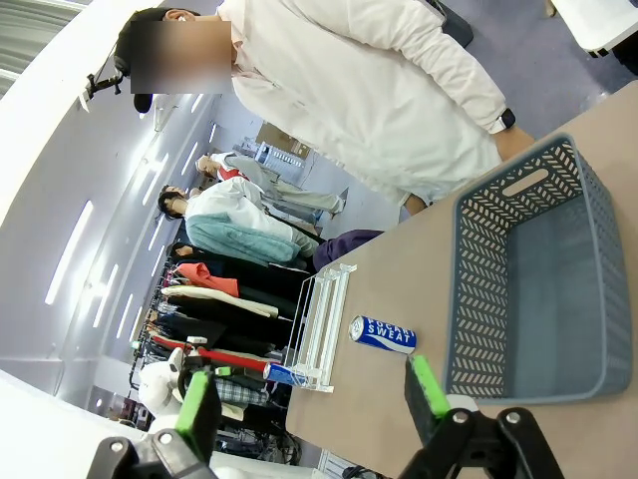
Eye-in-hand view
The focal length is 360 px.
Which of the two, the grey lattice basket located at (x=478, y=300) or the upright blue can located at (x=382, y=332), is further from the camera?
The upright blue can.
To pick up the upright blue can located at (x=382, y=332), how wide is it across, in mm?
Approx. 50 millimetres.
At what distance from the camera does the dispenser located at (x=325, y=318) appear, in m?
Approx. 1.129 metres.
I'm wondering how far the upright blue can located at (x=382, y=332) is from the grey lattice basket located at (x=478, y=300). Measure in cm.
Approx. 22.7 centimetres.
